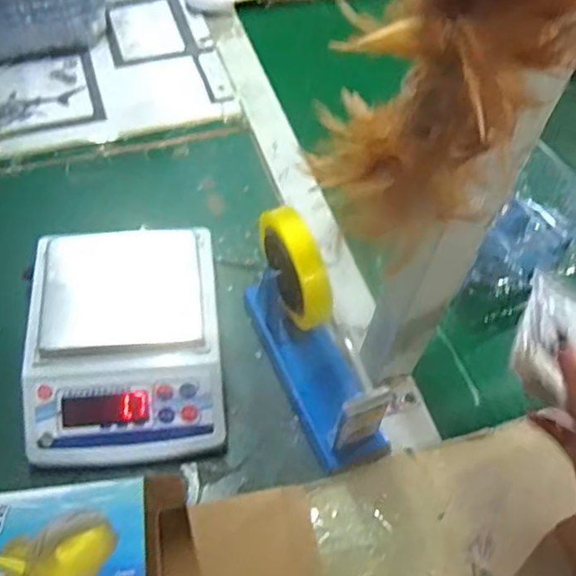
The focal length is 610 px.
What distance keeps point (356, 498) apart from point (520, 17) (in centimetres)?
41.5

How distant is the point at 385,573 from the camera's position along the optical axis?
0.502 metres

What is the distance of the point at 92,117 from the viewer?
809mm

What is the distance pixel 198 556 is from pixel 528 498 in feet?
0.943

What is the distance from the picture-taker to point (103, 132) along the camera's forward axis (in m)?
0.802

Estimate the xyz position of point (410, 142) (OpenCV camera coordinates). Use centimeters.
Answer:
(6.1, -7.3, 30.9)

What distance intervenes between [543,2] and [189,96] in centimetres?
66.9

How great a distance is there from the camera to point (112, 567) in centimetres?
39.8

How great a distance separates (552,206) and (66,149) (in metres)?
0.587

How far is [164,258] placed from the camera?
23.41 inches

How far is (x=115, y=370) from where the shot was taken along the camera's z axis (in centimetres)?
54.3

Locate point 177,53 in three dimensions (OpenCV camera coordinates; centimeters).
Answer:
(-16.1, -34.1, 88.3)

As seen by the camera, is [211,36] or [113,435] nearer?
[113,435]

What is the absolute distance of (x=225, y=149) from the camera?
0.778 meters

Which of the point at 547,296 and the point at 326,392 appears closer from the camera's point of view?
the point at 547,296

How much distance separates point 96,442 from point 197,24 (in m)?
0.651

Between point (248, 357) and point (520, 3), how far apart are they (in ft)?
1.483

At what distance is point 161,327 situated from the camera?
0.553m

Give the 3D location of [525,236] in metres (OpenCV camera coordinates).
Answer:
(0.255, -0.055, 0.665)

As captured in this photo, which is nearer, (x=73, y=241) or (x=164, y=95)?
(x=73, y=241)

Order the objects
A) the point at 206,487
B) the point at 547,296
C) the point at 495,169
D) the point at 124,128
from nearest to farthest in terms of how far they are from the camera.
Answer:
1. the point at 495,169
2. the point at 547,296
3. the point at 206,487
4. the point at 124,128

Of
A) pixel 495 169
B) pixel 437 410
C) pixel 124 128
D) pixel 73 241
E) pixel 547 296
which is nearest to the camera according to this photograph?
pixel 495 169

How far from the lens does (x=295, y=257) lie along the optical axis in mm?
506
